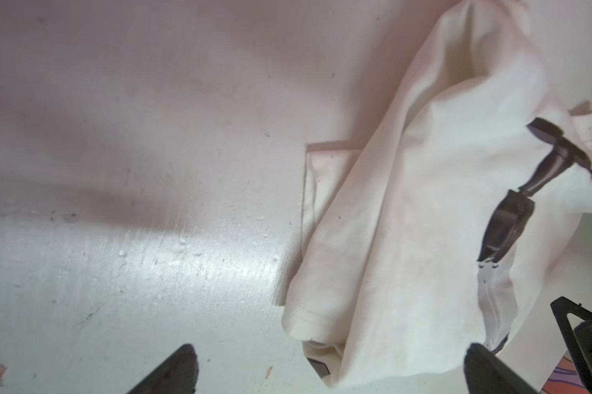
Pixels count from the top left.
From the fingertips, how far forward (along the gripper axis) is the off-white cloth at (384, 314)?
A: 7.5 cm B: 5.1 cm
B
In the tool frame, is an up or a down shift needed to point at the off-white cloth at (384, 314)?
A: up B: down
B
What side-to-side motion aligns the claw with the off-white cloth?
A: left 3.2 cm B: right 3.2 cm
B
